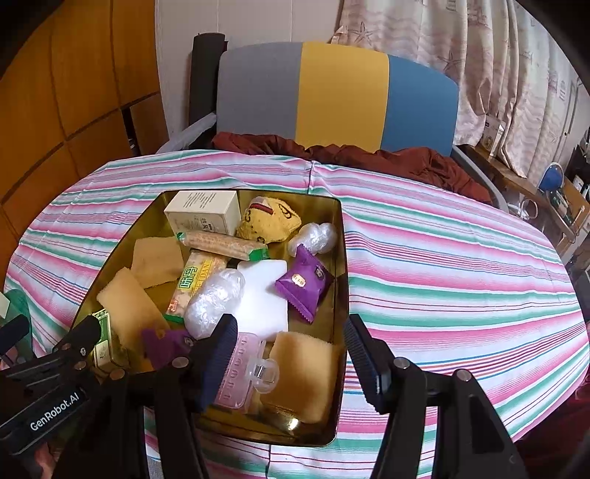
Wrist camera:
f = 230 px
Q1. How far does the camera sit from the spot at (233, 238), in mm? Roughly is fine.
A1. 255

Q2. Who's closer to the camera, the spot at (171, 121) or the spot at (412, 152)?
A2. spot at (412, 152)

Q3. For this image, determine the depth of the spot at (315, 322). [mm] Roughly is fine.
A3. 229

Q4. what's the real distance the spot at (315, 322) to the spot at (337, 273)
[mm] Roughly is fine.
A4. 58

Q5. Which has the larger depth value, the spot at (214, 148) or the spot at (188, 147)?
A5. spot at (188, 147)

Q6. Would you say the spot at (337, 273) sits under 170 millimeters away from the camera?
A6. No.

